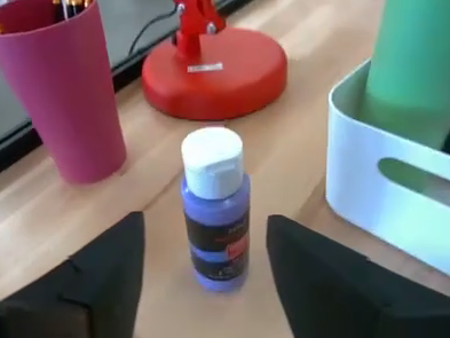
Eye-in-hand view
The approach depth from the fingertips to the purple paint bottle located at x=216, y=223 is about 5.5 cm.
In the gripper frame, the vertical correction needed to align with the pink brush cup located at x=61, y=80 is 2.5 cm up.
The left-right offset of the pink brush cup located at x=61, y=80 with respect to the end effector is 8.1 cm to the left.
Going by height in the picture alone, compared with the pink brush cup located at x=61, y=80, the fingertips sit lower.
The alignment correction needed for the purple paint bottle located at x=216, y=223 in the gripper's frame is 1.0 cm to the right and 2.9 cm down.
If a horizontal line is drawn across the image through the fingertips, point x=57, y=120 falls above it.
